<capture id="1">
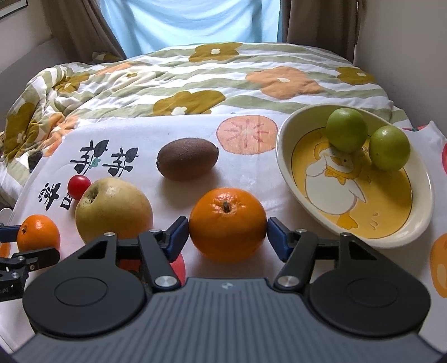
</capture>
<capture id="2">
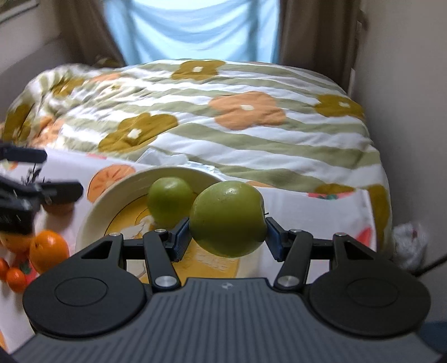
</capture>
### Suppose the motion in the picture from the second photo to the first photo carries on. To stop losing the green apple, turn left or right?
right

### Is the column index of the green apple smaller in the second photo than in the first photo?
yes

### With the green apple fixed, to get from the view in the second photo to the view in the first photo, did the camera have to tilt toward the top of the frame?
no

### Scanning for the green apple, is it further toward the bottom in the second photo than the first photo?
yes

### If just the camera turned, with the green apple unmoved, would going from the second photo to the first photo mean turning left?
yes

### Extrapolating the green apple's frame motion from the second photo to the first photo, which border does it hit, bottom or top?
top

